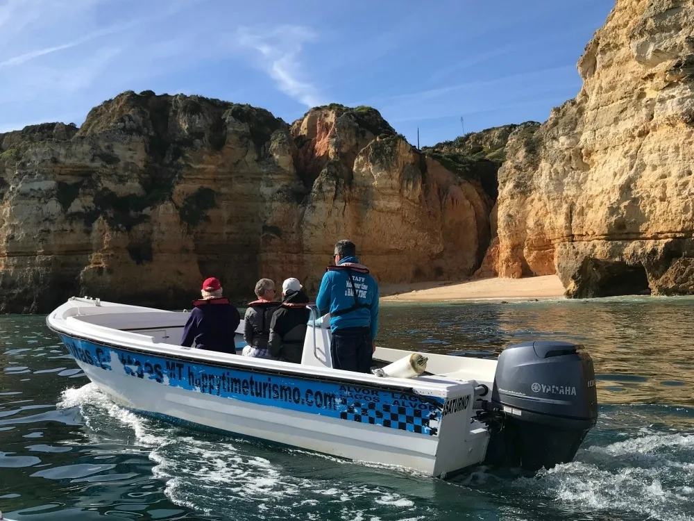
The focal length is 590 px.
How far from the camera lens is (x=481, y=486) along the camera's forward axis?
4.27 metres

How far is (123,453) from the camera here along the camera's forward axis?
531 centimetres

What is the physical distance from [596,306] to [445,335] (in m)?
8.75

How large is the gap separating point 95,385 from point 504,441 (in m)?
5.45

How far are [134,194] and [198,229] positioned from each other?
14.1 feet

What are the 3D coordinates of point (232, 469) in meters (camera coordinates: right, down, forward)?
(-0.93, 1.70, 4.81)

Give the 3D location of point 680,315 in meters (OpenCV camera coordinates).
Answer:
(8.44, 1.38, 14.99)

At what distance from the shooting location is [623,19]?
2459cm

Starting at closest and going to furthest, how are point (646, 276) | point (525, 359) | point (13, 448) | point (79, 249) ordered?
point (525, 359) → point (13, 448) → point (646, 276) → point (79, 249)

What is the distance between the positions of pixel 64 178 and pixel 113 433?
108ft

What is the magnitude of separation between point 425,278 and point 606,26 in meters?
16.0

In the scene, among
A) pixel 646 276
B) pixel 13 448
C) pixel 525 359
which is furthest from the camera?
pixel 646 276

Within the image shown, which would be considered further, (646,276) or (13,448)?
(646,276)

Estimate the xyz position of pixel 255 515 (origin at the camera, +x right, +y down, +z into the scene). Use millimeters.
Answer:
(-600, 1664, 3867)

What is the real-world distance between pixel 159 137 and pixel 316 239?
12811 mm

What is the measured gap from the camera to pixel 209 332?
20.2 ft

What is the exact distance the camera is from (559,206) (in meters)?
27.3

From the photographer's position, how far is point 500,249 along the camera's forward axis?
32.6 metres

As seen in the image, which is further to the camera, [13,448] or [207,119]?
[207,119]

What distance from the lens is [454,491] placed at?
4.16m

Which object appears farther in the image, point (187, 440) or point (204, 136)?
point (204, 136)

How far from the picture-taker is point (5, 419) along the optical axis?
6539mm

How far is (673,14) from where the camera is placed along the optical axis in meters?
22.0
